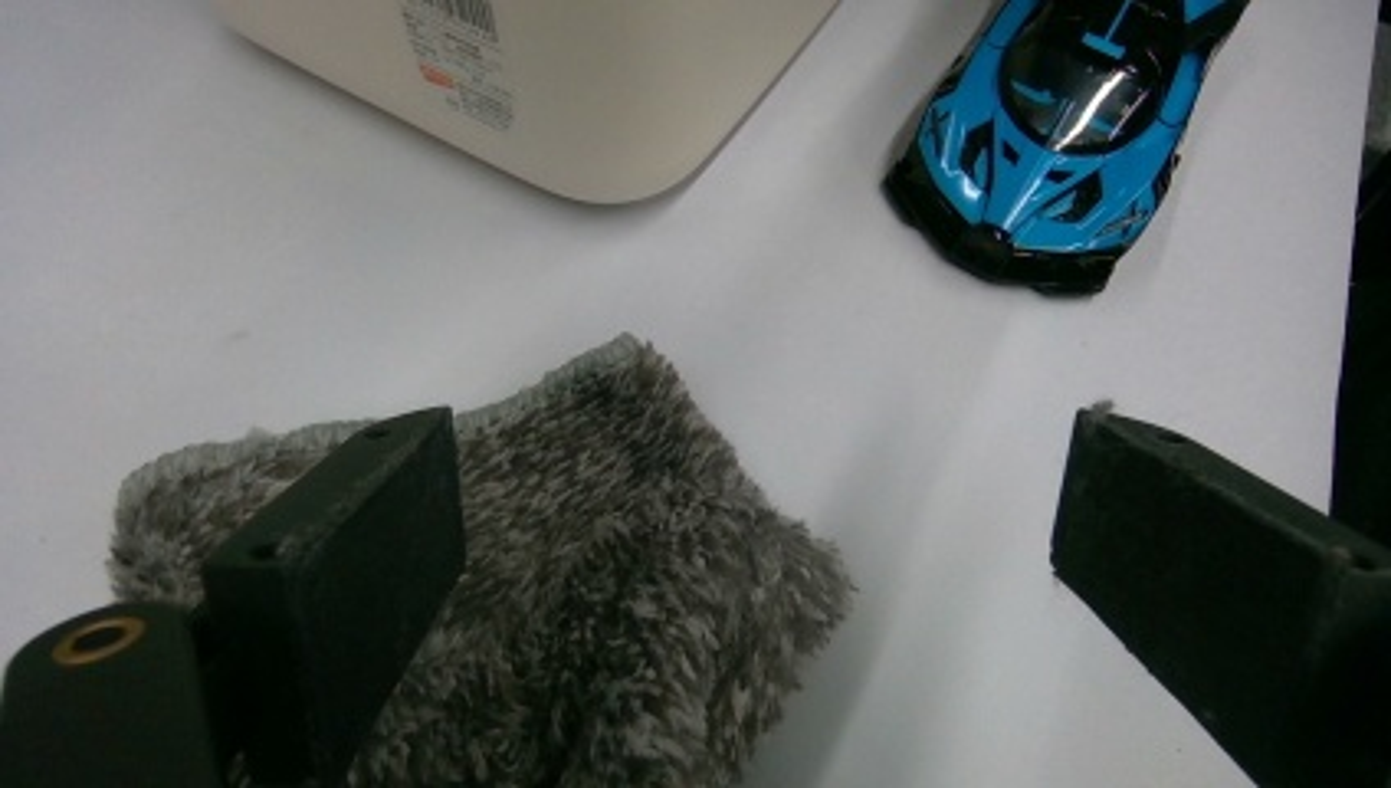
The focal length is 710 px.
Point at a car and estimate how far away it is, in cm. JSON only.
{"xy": [1035, 162], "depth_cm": 19.0}
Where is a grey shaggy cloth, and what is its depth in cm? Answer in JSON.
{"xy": [651, 599], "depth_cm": 10.0}
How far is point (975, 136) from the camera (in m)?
0.194
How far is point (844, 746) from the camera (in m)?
0.141
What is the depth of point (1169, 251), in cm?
20.9
